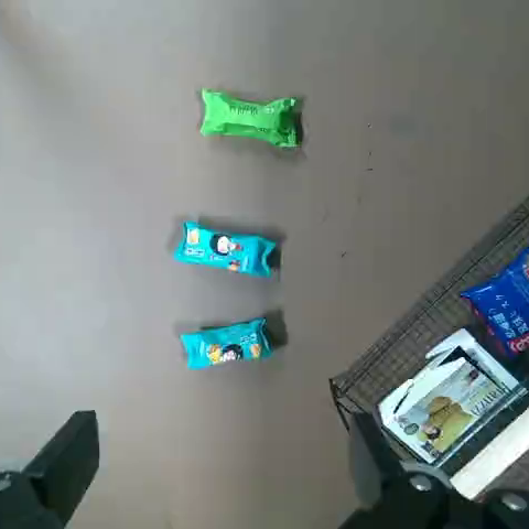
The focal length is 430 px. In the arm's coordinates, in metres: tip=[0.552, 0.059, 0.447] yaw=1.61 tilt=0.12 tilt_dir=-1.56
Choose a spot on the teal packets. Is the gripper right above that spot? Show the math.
Teal packets: at (225, 248)
Spot straight below the gripper: (283, 269)
Gap right in the image ≈ -0.075 m
Gap up in the image ≈ 0.032 m
Image right, in the arm's axes = (cos(yaw), sin(yaw)) = (cos(1.61), sin(1.61)) = (-0.039, 0.999)
Image up, in the arm's axes = (-sin(yaw), cos(yaw)) = (-0.999, -0.039)
Move = gap right × image right + gap up × image up = -0.075 × (-0.039, 0.999) + 0.032 × (-0.999, -0.039) = (-0.029, -0.076) m
Target = tip + move = (0.552, 0.059) + (-0.029, -0.076) = (0.523, -0.017) m
Distance to move = √((-0.029)² + (-0.076)²) = 0.081 m
Lined up (within 0.02 m)? 0.081 ≥ 0.02, so no
